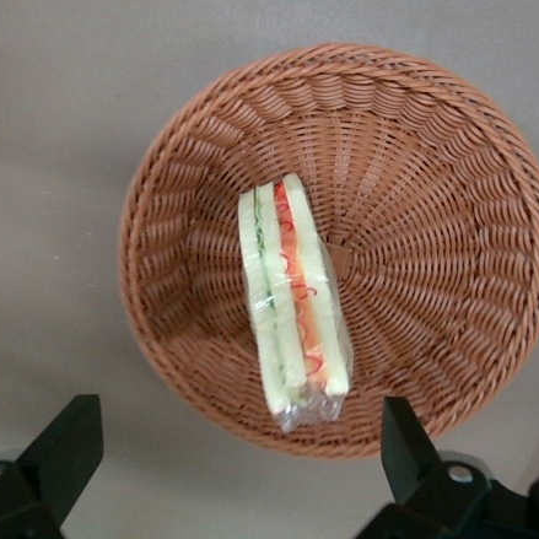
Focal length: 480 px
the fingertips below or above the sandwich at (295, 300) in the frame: below
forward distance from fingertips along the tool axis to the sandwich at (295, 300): 12.1 cm
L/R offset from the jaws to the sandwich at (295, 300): right: 2.1 cm
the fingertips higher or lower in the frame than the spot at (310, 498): higher
